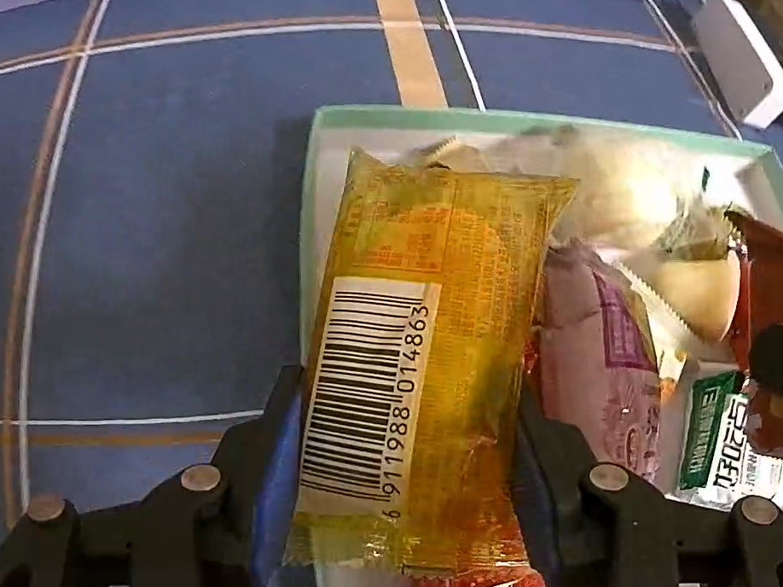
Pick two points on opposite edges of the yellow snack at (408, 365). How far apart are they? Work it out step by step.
Real size ~ 4.4 cm
Endpoints: (312, 350), (519, 384)
Apparent size = sqrt((519 - 312)**2 + (384 - 350)**2) = 210 px
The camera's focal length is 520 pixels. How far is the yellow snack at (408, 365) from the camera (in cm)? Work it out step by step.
Distance = focal length * real size / apparent size = 520 * 4.4 / 210 = 10.9 cm
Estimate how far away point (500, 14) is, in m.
0.337
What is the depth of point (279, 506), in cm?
8.0
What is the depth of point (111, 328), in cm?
20.2
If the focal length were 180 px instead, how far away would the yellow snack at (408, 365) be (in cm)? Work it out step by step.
Distance = focal length * real size / apparent size = 180 * 4.4 / 210 = 3.8 cm
